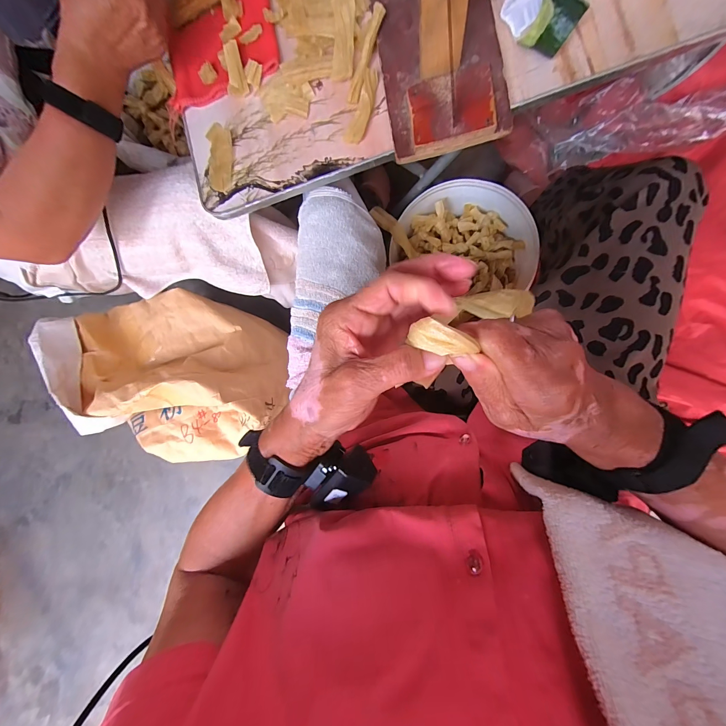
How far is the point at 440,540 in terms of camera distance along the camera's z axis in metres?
0.212

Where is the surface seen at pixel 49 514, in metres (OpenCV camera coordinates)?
(-1.067, 0.514, 1.055)

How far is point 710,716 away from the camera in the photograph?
0.142 m

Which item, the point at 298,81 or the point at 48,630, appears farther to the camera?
the point at 48,630

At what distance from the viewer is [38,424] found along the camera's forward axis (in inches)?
42.28

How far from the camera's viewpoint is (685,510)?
0.674 feet

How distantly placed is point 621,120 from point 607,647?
0.850 m

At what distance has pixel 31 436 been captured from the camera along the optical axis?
1080mm

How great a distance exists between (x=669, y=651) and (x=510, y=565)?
0.076 meters

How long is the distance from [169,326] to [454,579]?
631mm

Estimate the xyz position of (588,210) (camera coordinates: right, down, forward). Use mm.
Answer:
(278, -187, 382)

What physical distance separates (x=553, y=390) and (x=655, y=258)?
0.978 ft

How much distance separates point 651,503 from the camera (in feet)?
0.707

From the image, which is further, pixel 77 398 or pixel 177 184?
pixel 77 398

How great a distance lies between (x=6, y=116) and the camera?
1.300 ft

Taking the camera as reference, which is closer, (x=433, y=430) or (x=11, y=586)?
(x=433, y=430)

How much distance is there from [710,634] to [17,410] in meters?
1.687

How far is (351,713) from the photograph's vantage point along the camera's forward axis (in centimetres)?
16.5

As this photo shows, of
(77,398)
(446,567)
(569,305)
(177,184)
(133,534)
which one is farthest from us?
(133,534)

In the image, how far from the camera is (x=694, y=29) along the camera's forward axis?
292mm

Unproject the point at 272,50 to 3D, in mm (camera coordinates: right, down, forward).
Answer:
(-109, -378, 374)

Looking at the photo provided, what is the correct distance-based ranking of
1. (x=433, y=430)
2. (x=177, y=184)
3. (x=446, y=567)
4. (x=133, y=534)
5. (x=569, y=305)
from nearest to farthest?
1. (x=446, y=567)
2. (x=433, y=430)
3. (x=569, y=305)
4. (x=177, y=184)
5. (x=133, y=534)

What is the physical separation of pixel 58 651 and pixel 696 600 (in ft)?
5.622
